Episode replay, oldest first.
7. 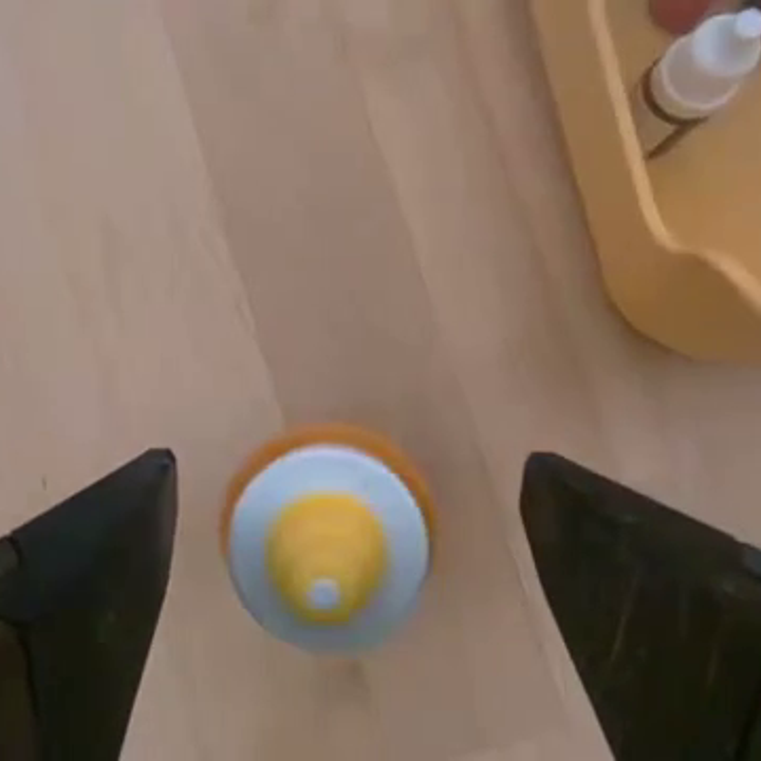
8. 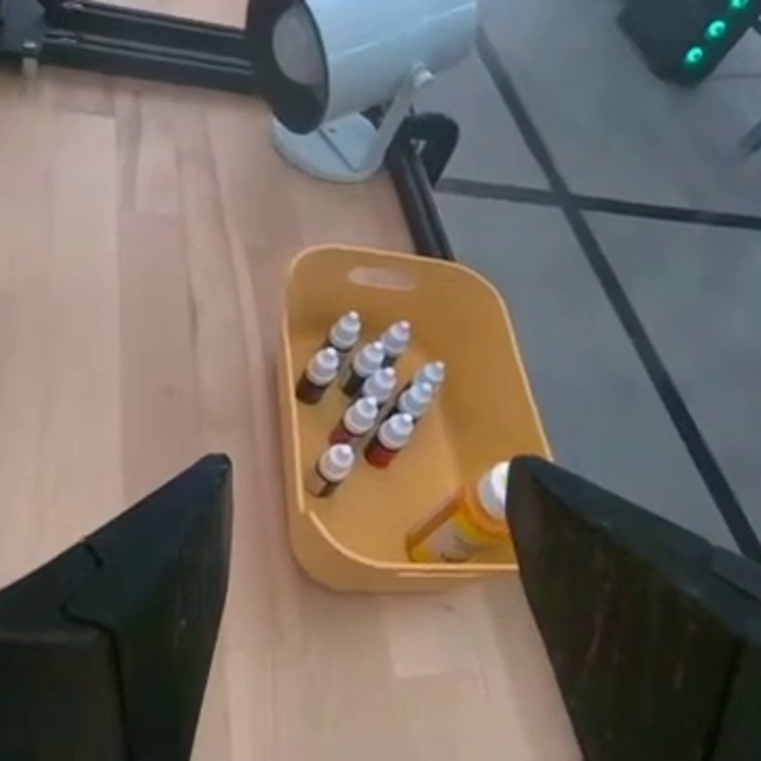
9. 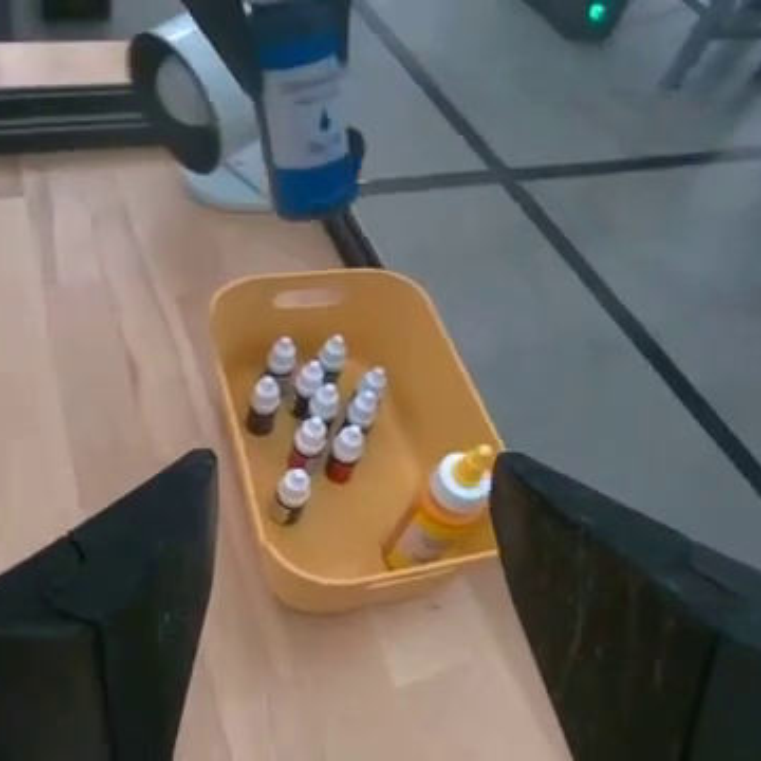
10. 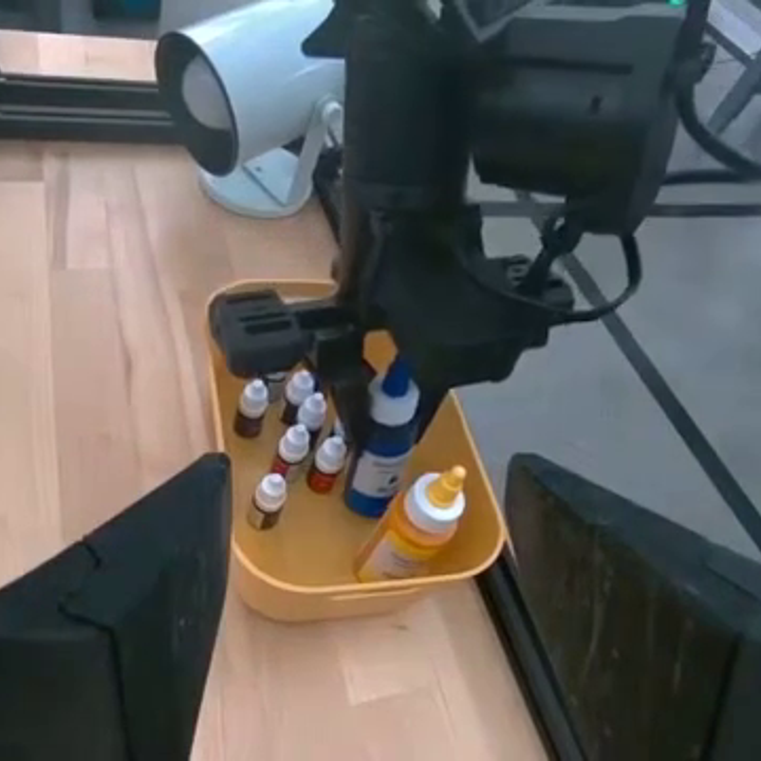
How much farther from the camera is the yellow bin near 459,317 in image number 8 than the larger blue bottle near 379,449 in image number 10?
3.1 in.
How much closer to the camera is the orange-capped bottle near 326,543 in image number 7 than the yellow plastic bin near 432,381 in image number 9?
14.0 in.
